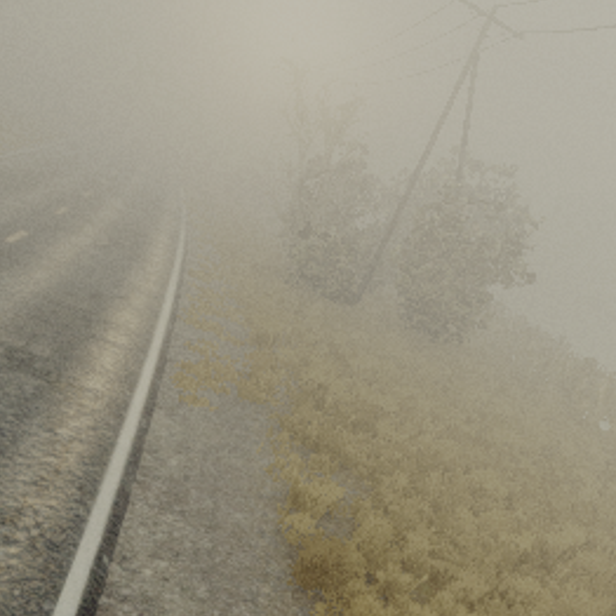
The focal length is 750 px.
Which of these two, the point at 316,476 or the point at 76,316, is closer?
the point at 316,476

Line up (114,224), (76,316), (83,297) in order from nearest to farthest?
1. (76,316)
2. (83,297)
3. (114,224)

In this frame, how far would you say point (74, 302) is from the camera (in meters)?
15.6

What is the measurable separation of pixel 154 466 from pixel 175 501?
0.85 m

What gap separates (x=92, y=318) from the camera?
15030mm

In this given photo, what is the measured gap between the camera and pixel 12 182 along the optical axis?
2700cm

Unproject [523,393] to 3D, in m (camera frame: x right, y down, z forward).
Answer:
(7.23, 2.92, 24.10)

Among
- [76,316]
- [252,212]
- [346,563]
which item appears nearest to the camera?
[346,563]

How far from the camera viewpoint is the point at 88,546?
764 cm

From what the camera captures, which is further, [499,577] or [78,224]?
[78,224]

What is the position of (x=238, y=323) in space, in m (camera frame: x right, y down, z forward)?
(-1.64, 0.49, 19.97)

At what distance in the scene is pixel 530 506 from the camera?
12990mm

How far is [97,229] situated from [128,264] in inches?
145

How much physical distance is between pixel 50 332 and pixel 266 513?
18.0 ft

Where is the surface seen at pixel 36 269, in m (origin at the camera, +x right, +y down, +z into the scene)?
(-5.49, -0.70, 16.93)

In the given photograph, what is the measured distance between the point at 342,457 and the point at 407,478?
1.19m

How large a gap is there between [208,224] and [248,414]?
2485 centimetres

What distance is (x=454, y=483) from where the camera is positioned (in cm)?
1245

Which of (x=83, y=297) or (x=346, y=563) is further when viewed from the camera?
(x=83, y=297)

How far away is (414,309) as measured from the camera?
1078 inches

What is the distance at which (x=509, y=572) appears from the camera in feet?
33.0

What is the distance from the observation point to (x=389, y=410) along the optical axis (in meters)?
16.1

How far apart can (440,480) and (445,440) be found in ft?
8.46
